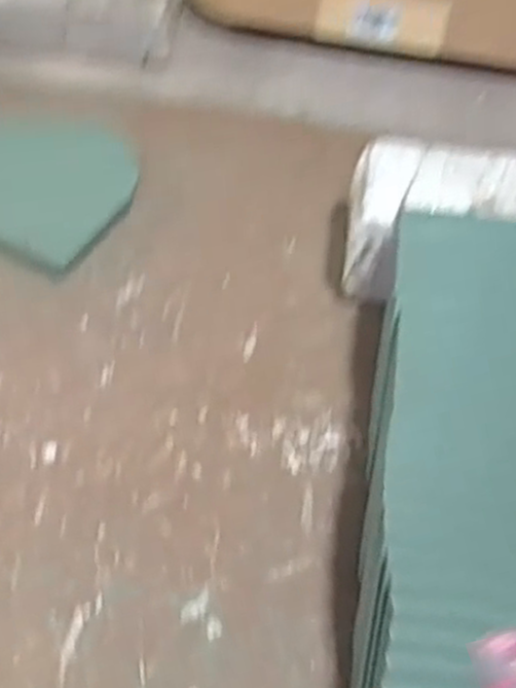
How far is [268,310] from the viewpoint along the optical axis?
747mm

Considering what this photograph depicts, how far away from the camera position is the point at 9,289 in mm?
731

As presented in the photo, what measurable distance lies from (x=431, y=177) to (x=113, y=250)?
29.0cm

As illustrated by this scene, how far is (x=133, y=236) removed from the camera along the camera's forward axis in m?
0.800

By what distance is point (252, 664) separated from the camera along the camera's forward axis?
526mm

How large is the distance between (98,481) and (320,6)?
0.656m

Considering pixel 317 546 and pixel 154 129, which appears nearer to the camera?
pixel 317 546

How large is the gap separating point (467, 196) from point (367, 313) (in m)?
0.126

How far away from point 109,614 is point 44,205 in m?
0.390

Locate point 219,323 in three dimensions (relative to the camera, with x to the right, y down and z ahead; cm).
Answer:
(-3.4, -1.6, 73.0)

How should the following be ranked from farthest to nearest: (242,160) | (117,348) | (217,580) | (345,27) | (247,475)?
(345,27), (242,160), (117,348), (247,475), (217,580)

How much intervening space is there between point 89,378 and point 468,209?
334mm

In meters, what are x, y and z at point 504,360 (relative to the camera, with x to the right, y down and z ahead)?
(0.168, 0.013, 0.567)

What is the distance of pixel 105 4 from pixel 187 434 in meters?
0.533

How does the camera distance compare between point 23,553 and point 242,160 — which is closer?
point 23,553

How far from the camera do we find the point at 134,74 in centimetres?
98.1

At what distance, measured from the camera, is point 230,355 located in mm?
707

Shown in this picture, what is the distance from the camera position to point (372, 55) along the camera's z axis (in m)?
1.023

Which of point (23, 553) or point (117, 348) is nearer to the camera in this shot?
point (23, 553)

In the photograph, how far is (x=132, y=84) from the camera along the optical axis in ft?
3.182

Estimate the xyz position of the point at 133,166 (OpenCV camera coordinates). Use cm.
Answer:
(-12.1, -16.8, 83.0)

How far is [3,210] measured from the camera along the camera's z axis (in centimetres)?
76.2

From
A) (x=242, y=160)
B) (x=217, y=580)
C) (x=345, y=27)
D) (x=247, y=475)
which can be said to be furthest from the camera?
(x=345, y=27)
